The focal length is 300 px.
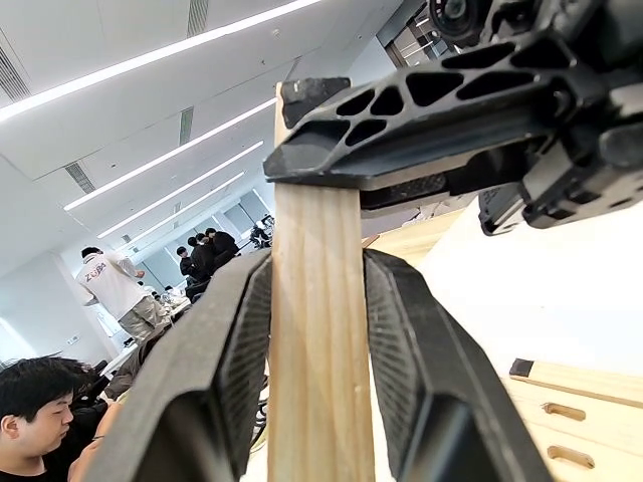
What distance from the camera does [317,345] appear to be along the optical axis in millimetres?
86

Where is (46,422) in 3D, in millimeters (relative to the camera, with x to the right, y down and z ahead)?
(-713, 456, 789)

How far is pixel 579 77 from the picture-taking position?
8.7 cm

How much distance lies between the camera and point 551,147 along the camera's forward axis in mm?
101

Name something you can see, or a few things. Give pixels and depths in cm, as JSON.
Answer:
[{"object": "wooden leg", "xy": [315, 330], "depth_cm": 8.7}]

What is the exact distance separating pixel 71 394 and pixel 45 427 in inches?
3.64

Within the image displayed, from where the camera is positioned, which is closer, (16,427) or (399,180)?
(399,180)

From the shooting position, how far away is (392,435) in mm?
67

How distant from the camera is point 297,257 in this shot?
0.299 ft

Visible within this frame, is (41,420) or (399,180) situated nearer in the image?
(399,180)

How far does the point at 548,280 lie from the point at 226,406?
19.23 inches

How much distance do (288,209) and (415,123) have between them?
0.043 m

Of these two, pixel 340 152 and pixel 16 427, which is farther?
pixel 16 427

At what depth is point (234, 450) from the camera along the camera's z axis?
62 millimetres

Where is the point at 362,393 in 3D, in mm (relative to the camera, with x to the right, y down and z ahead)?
(12, 40, 84)

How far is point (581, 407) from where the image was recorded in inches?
9.51

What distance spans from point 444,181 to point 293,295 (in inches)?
2.80

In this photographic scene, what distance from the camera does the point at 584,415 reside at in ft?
0.773
